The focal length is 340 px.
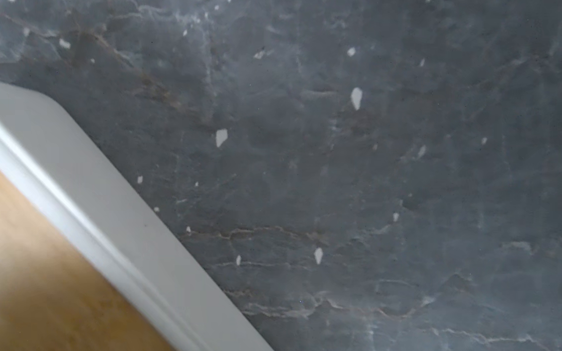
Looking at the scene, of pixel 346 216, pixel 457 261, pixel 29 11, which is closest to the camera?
pixel 29 11

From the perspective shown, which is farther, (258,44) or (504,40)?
(504,40)

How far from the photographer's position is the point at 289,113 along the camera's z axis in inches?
5.05

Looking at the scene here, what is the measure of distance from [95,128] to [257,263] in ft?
0.25

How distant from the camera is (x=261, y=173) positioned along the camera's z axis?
0.420ft

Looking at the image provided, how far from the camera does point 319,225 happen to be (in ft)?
0.46

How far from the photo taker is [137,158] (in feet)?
0.37

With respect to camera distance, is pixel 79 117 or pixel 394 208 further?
pixel 394 208

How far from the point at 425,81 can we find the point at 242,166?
2.86 inches

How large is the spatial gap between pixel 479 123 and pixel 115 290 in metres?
0.15

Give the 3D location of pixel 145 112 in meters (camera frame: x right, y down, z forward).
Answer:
(-0.047, -0.021, 0.110)

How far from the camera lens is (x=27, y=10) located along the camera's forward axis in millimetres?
94

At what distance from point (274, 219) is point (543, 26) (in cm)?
11.5

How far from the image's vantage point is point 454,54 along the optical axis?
0.479ft

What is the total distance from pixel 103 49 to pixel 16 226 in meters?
0.07

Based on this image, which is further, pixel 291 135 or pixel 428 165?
pixel 428 165

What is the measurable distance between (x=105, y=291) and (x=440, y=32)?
0.455ft

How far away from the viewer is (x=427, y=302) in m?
0.16

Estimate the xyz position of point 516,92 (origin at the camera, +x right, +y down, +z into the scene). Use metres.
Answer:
(0.084, -0.028, 0.157)

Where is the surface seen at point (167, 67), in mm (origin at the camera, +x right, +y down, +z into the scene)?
(-39, -34, 111)

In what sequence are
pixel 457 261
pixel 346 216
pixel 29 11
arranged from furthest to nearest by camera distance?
pixel 457 261, pixel 346 216, pixel 29 11

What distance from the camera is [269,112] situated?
0.13 meters

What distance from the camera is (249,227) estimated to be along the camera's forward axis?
12.9 cm
